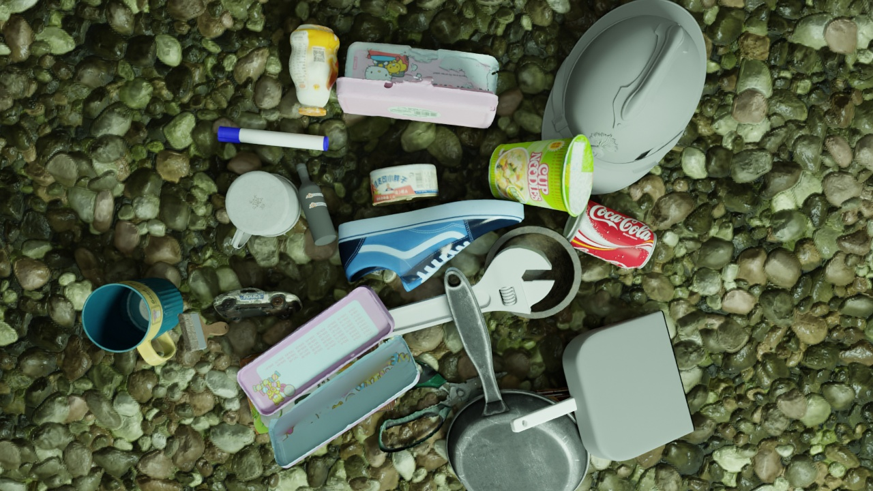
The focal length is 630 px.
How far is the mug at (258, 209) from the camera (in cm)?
80.4
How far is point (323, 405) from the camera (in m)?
0.76
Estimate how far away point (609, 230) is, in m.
0.78
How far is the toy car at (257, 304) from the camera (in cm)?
82.4
